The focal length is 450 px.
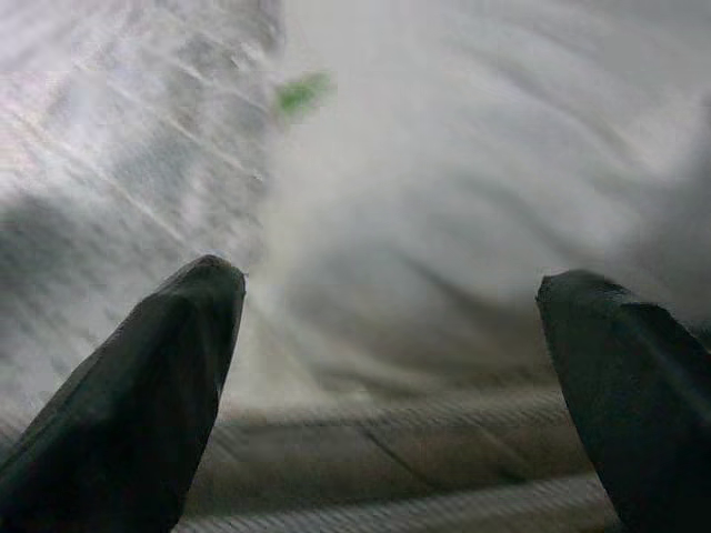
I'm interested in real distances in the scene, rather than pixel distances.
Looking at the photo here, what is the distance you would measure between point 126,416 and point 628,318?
0.247 feet

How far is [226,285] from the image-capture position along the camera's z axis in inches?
3.61

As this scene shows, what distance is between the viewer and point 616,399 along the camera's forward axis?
0.241ft

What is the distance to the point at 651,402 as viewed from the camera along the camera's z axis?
0.065m

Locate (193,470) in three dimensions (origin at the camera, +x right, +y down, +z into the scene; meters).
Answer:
(-0.028, 0.036, 0.077)

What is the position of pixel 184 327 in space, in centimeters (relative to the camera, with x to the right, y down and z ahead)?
(-2.6, 1.0, 7.0)

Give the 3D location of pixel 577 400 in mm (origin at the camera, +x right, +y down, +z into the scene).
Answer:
(43, 27, 87)

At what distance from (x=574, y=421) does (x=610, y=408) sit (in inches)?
0.57

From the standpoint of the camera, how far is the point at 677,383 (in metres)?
0.061

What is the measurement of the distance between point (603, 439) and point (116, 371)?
7.9 cm

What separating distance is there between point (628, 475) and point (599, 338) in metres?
0.022

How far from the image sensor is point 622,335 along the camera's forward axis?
7.2 centimetres

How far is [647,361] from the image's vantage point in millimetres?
66

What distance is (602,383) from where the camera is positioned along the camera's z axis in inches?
3.04

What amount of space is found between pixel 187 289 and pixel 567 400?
0.077 m

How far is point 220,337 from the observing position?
8.7cm

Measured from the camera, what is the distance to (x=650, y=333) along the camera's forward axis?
6.9 cm

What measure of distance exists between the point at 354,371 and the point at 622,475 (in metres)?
0.175
